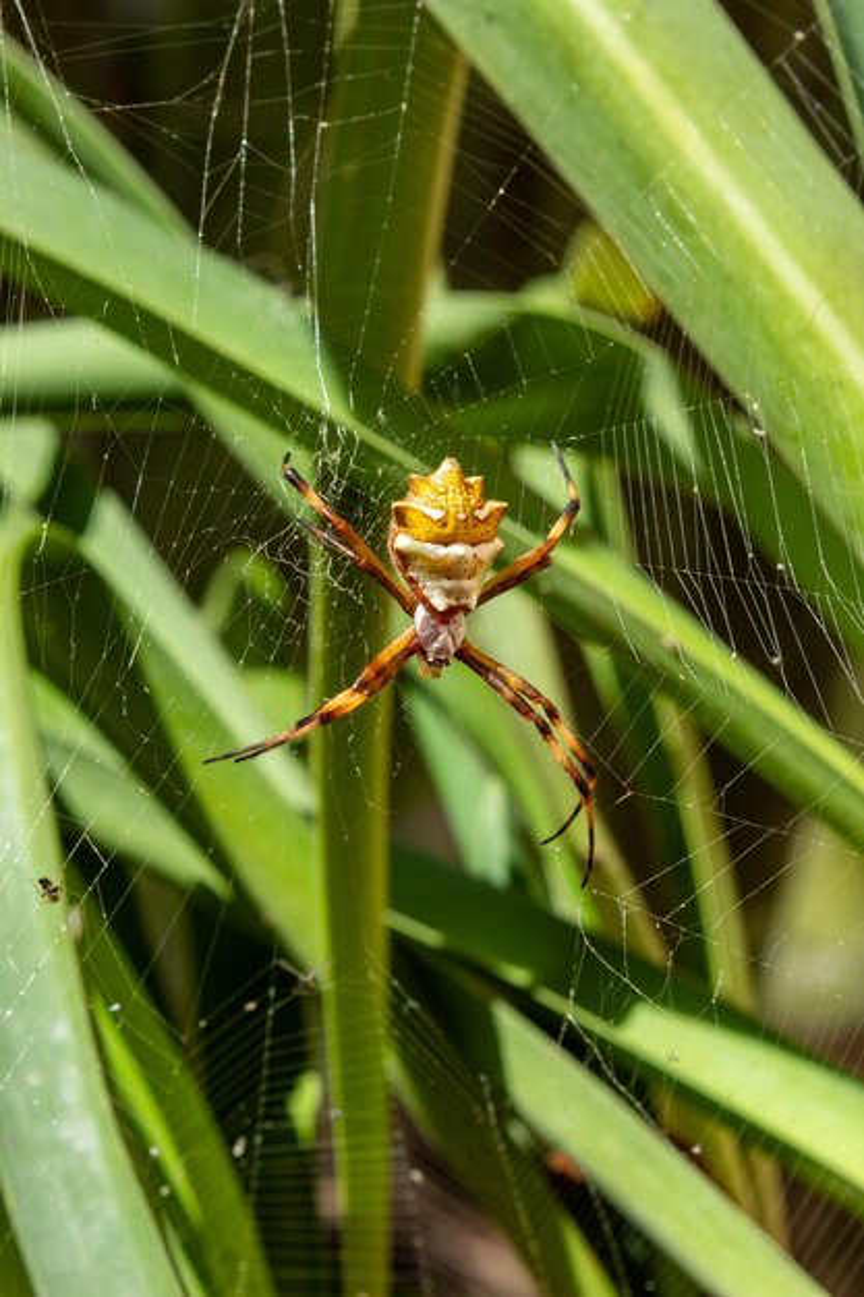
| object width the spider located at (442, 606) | 1.5 in |
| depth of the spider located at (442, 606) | 8.3 in |
